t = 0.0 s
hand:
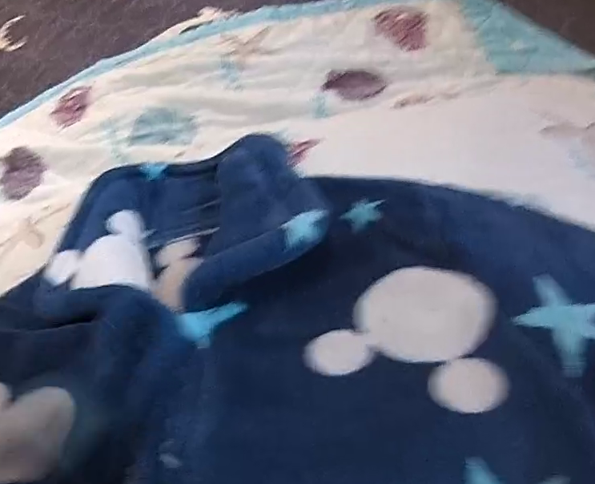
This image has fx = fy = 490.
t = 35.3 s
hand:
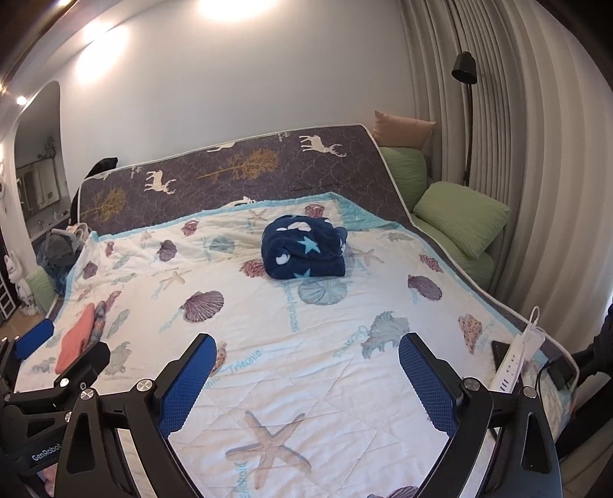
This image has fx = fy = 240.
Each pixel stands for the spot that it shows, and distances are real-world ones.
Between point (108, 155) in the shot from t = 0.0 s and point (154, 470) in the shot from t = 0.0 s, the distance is 607 millimetres.
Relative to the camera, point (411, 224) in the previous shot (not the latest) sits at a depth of 270 millimetres.
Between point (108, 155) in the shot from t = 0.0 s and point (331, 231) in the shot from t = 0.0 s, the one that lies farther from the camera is point (108, 155) in the shot from t = 0.0 s.
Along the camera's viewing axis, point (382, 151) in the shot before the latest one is 396 millimetres out.
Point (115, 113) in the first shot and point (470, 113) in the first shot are 530 millimetres apart.
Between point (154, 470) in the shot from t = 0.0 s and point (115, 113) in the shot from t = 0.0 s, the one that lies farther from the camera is point (115, 113) in the shot from t = 0.0 s.
